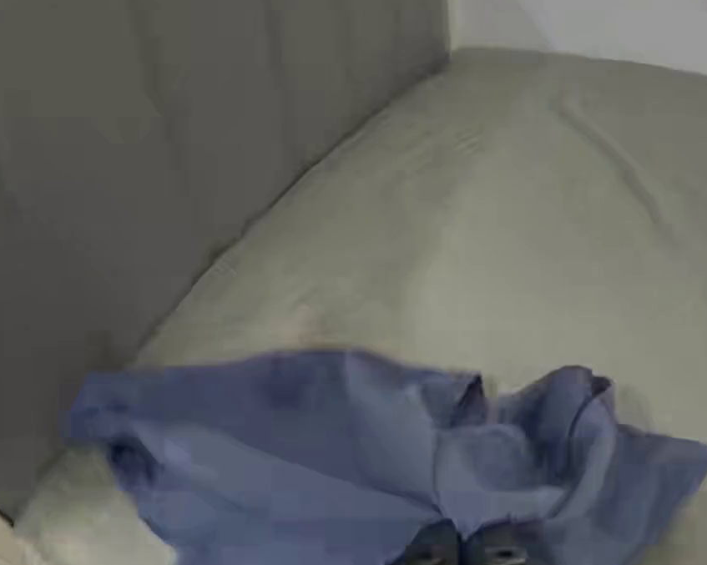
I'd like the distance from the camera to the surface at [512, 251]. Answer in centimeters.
41.9 centimeters
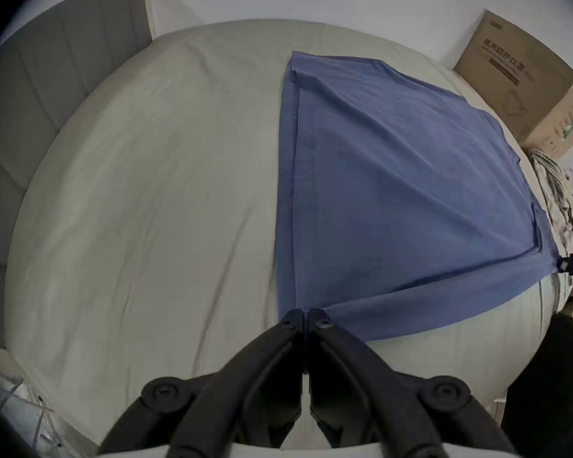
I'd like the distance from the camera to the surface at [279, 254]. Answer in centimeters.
14.9 centimeters
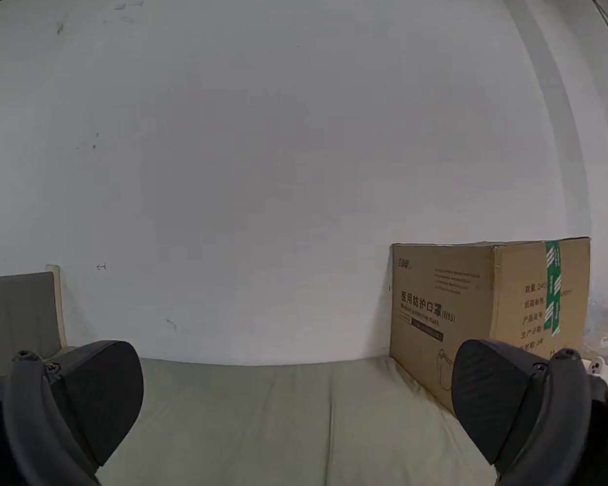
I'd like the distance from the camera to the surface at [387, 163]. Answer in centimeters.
115.4 centimeters
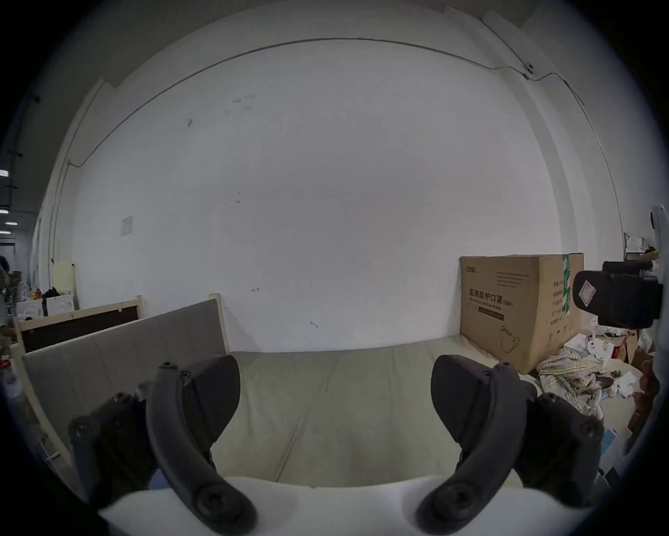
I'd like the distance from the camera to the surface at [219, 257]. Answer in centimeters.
110.0 centimeters
